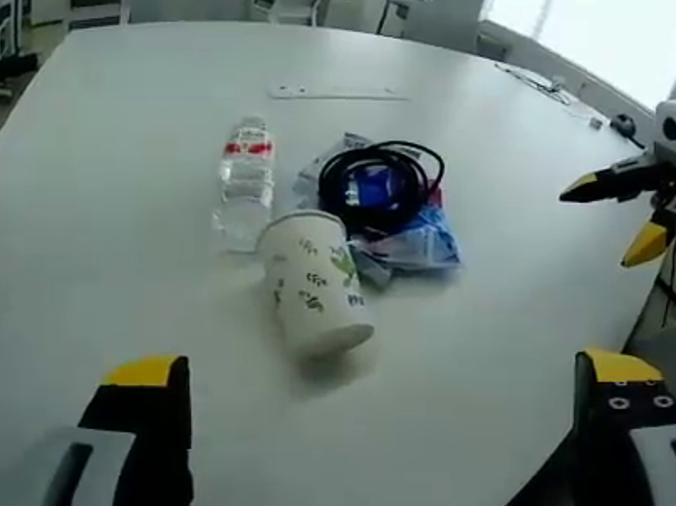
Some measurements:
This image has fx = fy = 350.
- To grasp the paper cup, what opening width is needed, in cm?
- About 5.4 cm
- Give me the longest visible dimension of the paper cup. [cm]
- About 9.3 cm
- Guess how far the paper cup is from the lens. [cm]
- About 20.5 cm
